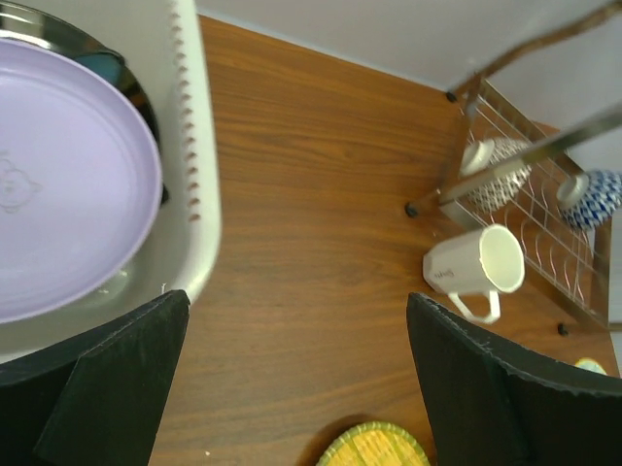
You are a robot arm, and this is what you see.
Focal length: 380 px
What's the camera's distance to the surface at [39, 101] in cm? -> 27.6
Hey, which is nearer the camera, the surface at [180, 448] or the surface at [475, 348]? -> surface at [475, 348]
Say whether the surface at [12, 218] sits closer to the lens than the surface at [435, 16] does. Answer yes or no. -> Yes.
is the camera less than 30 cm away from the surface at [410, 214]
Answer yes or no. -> No.
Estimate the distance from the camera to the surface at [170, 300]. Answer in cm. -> 13.1
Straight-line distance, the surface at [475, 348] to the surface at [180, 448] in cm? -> 35.8
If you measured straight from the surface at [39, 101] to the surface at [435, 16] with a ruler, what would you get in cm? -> 49.1
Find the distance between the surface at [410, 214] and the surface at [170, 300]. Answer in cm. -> 47.3
